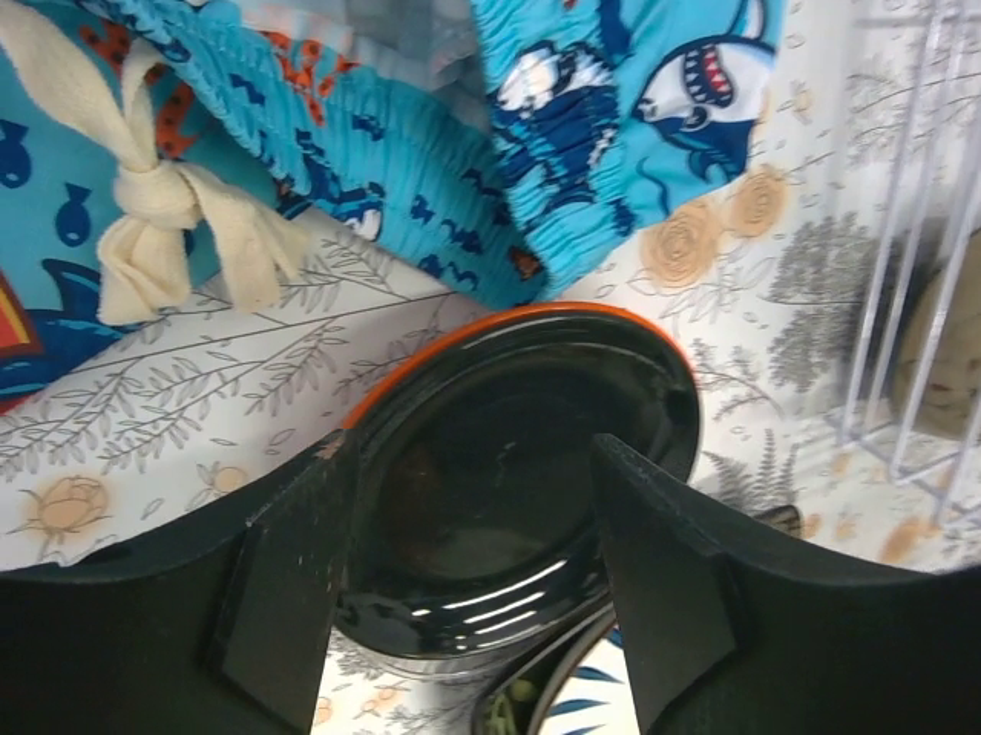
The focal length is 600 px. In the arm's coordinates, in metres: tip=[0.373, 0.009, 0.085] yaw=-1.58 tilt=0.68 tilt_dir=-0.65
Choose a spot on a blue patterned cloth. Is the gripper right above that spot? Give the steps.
Blue patterned cloth: pixel (624, 103)
Going straight down, the gripper lands at: (427, 400)
Error right in the picture ~ 0.059 m
Error up in the picture ~ 0.082 m
Picture right, in the arm's axes = (cos(yaw), sin(yaw)) = (cos(-1.58), sin(-1.58)) = (-0.009, -1.000)
Picture up, in the arm's axes = (-sin(yaw), cos(yaw)) = (1.000, -0.009)
Move = error right * picture right + error up * picture up = 0.059 * (-0.009, -1.000) + 0.082 * (1.000, -0.009) = (0.081, -0.060) m
Goal = tip + move = (0.373, 0.009) + (0.081, -0.060) = (0.454, -0.051) m
Distance to move = sqrt(0.081**2 + (-0.060)**2) = 0.101 m
Lined up (within 0.02 m)? 0.101 >= 0.02, so no
